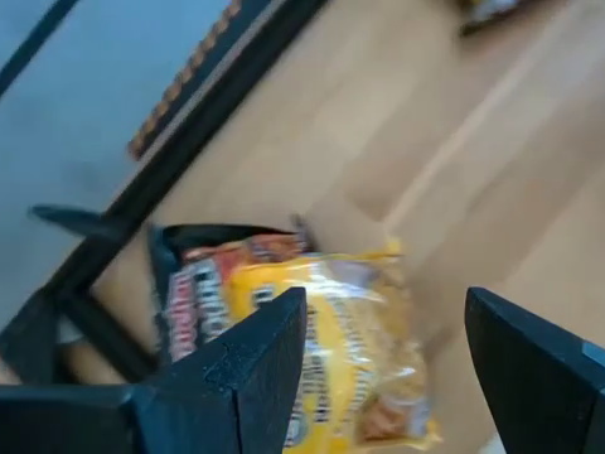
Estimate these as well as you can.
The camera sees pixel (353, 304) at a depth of 9.8 inches.
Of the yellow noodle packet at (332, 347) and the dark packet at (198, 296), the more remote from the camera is the dark packet.
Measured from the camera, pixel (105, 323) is 12.5 inches away.
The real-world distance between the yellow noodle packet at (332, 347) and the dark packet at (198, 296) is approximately 3.8 inches.
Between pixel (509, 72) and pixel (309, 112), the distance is 6.0 inches.
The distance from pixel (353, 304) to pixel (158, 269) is 5.5 inches.
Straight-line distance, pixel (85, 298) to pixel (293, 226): 6.6 inches.
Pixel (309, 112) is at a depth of 12.5 inches.
